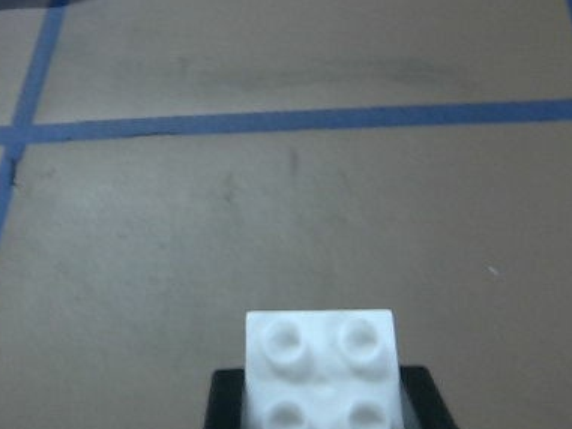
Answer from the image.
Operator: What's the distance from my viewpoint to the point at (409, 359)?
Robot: 23.0 cm
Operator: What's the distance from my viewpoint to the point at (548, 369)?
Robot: 22.2 cm
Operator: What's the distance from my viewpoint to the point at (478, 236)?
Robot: 24.7 cm
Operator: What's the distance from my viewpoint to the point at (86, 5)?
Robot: 33.6 cm
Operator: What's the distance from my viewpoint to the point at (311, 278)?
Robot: 24.8 cm
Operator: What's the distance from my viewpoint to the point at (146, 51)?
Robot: 31.5 cm
